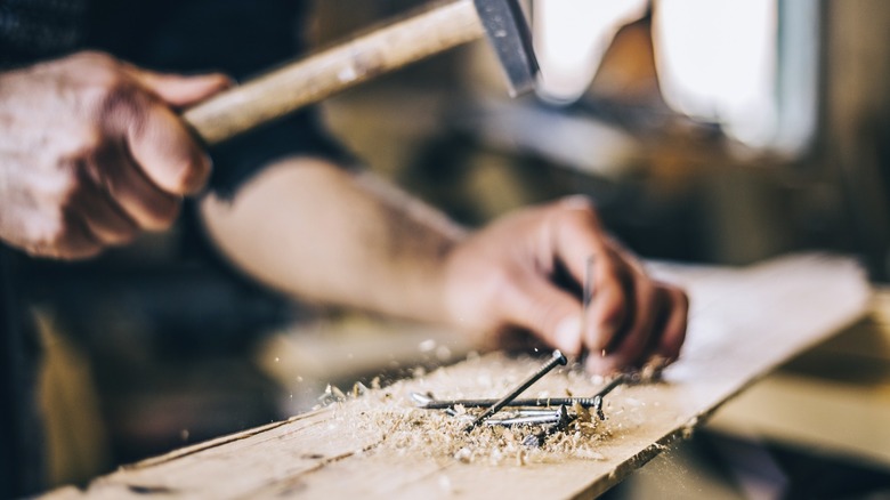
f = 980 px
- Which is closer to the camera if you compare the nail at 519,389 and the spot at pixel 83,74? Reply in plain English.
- That would be the nail at 519,389.
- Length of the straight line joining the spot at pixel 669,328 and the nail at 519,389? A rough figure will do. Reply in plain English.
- Somewhere around 15cm.
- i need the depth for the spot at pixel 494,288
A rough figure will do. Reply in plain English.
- Somewhere near 69cm.
